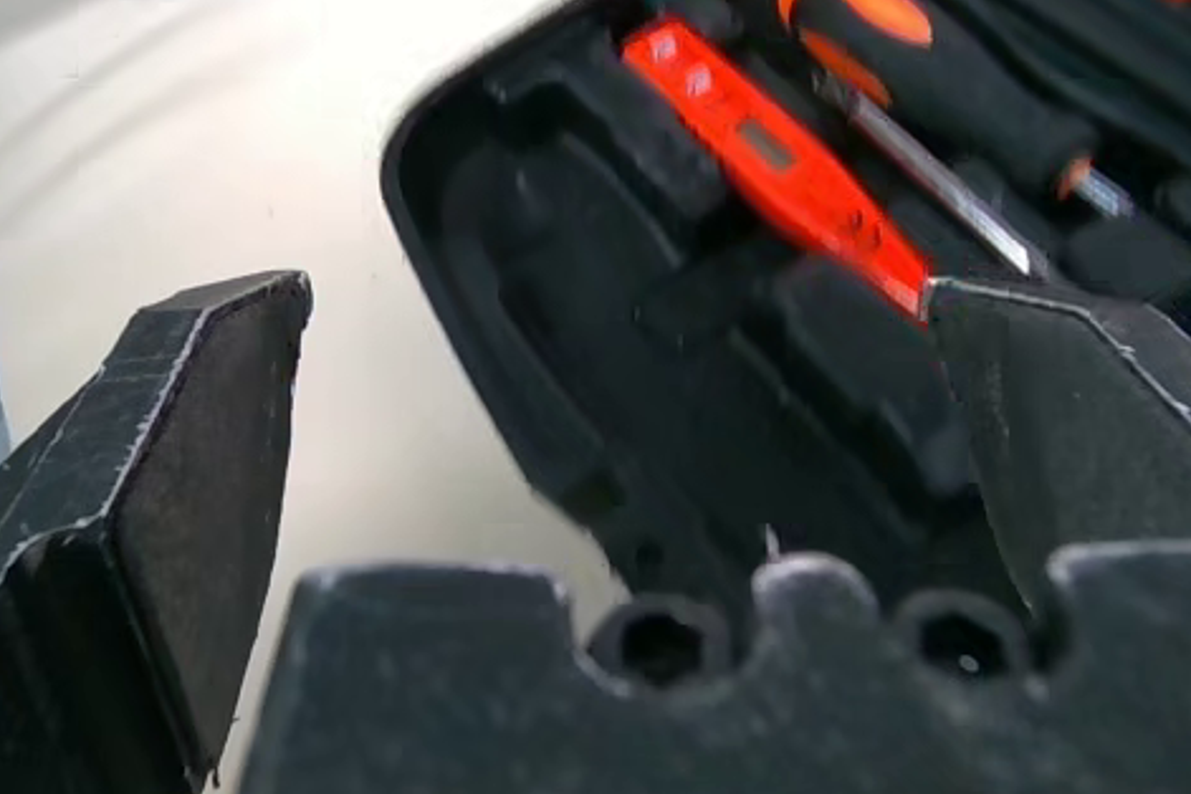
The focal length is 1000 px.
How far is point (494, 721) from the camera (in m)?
0.043
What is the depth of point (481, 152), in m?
0.236
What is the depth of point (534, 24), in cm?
23.8
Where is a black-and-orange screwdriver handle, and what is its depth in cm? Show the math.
Position in the image: (881, 39)
Edges: (903, 120), (963, 25)
Size in pixels = sqrt((963 - 903)^2 + (120 - 25)^2) = 112 px
Real size ≈ 2.5 cm
Depth = focal length * real size / size in pixels = 1000 * 2.5 / 112 = 22.3 cm
